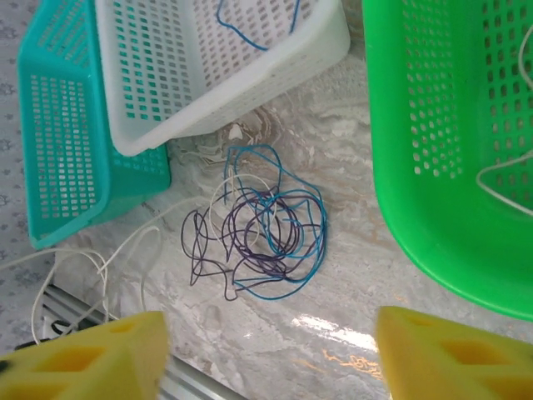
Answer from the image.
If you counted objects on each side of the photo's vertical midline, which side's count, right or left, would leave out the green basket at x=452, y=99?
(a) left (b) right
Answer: (a)
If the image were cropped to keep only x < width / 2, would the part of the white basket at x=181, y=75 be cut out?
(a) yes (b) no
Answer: (b)
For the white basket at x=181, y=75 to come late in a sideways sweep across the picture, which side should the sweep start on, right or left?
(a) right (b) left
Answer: (a)
